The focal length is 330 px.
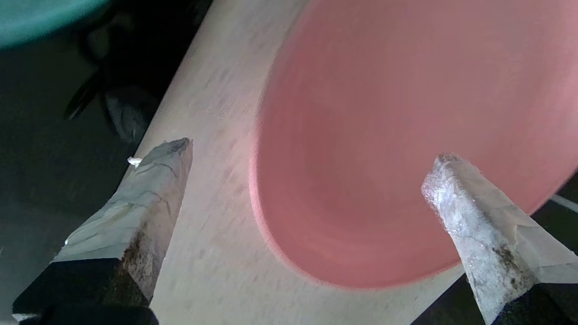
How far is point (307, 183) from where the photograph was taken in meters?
0.168

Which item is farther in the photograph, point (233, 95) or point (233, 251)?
point (233, 251)

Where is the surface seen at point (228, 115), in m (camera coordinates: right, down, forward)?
(-0.026, -0.020, 0.141)

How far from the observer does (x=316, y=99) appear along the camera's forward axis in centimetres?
15.0

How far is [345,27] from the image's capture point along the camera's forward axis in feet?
0.457

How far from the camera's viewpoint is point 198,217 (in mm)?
162

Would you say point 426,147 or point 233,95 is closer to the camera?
point 233,95

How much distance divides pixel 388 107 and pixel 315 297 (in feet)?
0.467

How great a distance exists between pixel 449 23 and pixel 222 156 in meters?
0.124

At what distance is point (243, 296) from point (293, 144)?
0.111 metres

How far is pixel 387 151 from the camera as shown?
18.3 cm

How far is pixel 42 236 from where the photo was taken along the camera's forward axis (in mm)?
133

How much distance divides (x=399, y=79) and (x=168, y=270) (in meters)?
0.155

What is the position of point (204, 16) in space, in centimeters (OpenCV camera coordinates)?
(-3.1, -5.4, 12.1)

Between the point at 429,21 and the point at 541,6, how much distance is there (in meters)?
0.066

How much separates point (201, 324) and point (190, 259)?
2.29 inches

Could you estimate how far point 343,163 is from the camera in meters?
0.174

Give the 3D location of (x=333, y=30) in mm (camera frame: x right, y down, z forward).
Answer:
(18, -54, 138)

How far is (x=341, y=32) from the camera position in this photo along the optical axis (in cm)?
14.0

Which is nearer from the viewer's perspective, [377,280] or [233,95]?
[233,95]

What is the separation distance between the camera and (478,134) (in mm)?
204
